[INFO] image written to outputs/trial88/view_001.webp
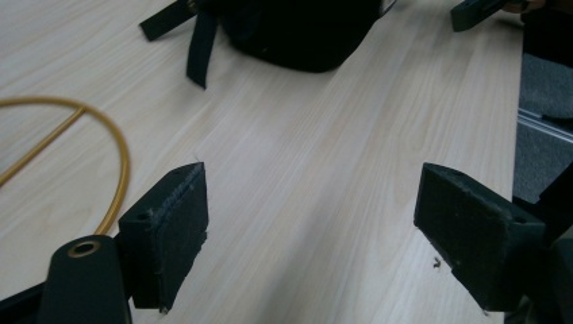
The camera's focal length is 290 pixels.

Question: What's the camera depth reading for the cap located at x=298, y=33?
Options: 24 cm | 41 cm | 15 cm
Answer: 24 cm

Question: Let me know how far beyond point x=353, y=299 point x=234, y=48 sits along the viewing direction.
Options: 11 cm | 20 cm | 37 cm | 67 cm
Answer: 11 cm

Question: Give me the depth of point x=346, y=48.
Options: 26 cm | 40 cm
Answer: 26 cm

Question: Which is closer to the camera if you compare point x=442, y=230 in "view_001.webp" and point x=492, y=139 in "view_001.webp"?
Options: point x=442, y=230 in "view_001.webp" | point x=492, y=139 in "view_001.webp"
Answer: point x=442, y=230 in "view_001.webp"

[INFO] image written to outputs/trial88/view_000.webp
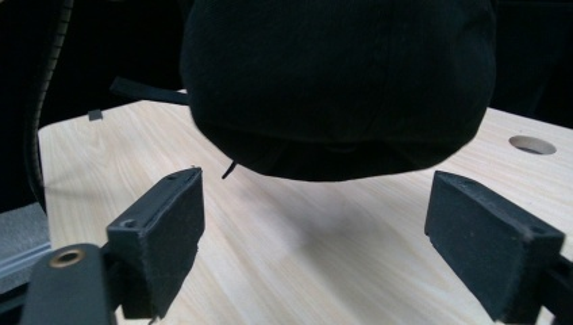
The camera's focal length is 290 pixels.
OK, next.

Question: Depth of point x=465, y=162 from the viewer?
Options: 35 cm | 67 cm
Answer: 35 cm

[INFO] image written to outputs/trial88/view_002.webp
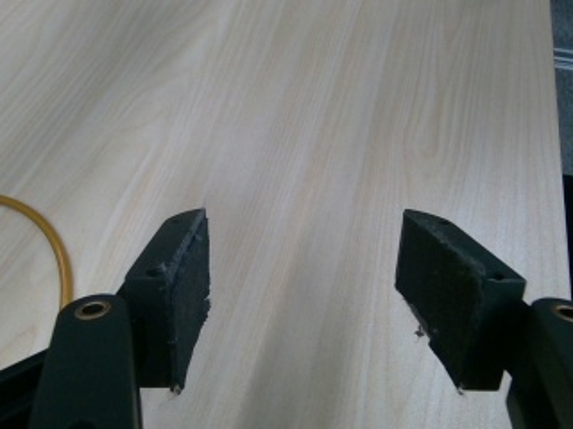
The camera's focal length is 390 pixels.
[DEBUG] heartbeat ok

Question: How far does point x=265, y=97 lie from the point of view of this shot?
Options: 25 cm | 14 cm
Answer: 25 cm

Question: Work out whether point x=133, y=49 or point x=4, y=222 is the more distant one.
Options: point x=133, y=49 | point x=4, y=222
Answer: point x=133, y=49

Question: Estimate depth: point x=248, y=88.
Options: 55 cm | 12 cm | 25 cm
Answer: 25 cm

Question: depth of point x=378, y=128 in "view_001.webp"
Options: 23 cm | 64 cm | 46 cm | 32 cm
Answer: 23 cm

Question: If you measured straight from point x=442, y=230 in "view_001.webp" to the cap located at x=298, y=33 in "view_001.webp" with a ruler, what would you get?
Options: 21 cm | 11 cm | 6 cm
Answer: 21 cm

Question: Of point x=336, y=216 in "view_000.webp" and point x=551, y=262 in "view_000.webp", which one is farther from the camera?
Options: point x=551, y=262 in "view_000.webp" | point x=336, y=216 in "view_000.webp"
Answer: point x=336, y=216 in "view_000.webp"

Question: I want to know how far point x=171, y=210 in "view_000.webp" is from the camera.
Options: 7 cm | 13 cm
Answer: 7 cm

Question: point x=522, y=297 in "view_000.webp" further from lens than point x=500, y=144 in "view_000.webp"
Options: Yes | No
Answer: No

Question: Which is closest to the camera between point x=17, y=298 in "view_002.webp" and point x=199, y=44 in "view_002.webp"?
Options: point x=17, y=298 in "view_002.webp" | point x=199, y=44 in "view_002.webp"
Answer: point x=17, y=298 in "view_002.webp"

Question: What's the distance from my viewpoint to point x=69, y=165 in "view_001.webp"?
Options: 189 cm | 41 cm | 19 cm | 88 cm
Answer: 19 cm

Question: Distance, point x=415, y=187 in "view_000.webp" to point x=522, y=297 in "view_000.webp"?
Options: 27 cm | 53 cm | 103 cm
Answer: 27 cm

